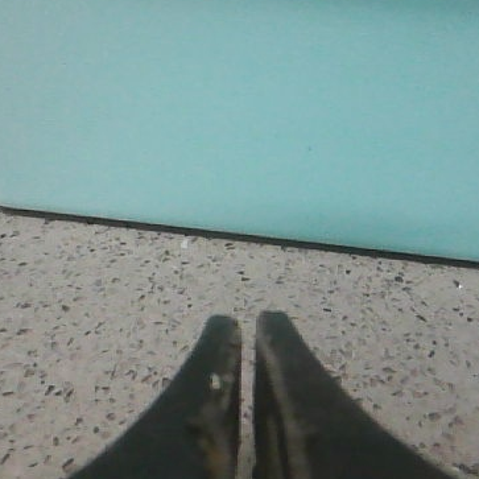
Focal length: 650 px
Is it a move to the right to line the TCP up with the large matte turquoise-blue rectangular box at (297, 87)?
yes
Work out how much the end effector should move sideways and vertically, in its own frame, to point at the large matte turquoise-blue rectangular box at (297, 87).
0.6in to the right, 1.6in up
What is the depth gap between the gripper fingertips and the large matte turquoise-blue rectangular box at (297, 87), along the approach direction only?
3.1in
